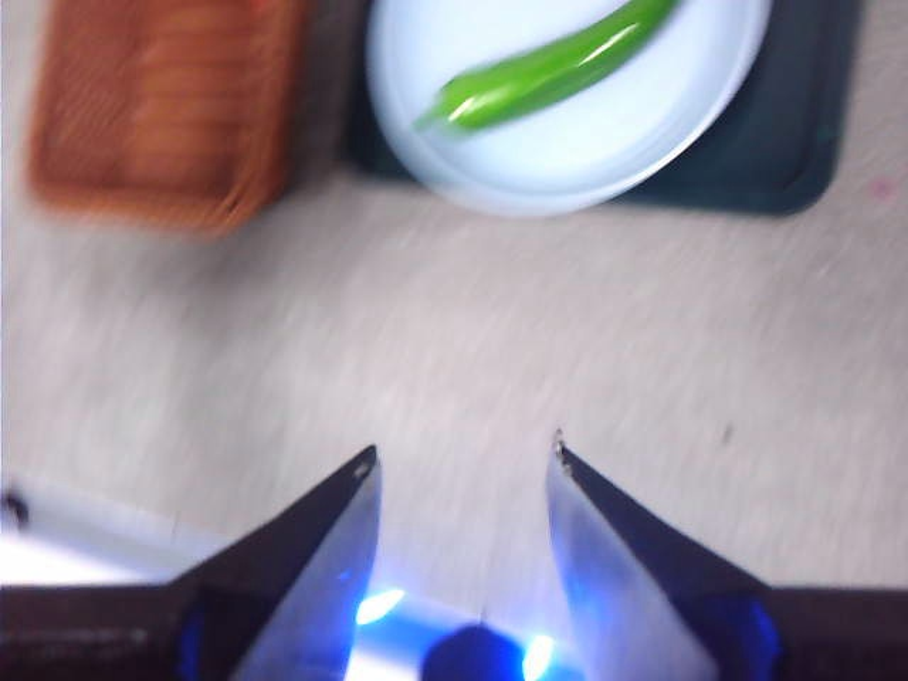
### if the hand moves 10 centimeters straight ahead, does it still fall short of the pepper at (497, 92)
yes

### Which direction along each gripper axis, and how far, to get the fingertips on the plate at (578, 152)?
right by 6 centimeters, up by 4 centimeters, forward by 24 centimeters

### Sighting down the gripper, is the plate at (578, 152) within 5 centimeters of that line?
no

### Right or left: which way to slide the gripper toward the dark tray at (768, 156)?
right

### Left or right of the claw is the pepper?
right

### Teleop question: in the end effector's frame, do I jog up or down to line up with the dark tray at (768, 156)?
up

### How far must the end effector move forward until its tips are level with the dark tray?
approximately 20 centimeters

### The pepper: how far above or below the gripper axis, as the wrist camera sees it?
up by 7 centimeters

